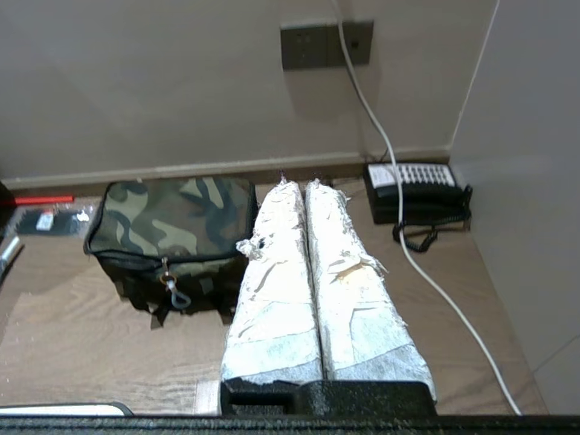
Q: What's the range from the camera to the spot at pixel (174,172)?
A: 0.977m
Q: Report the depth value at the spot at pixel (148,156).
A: 0.945m
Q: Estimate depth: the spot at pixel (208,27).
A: 0.716m
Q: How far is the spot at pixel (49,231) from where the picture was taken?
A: 0.951m
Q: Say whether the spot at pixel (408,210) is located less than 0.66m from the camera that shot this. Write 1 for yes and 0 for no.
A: 0
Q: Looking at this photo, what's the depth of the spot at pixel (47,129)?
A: 0.863m
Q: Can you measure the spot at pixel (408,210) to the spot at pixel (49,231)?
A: 0.878m
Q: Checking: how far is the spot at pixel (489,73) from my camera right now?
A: 0.773m
